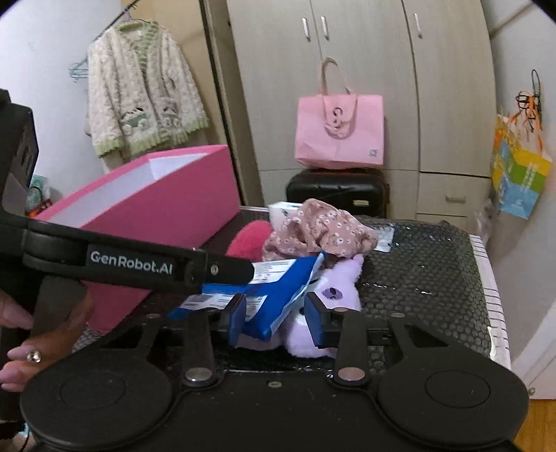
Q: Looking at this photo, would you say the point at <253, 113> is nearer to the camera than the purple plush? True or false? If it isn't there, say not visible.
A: False
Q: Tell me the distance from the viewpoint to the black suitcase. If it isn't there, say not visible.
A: 33.0 inches
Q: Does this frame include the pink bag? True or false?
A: True
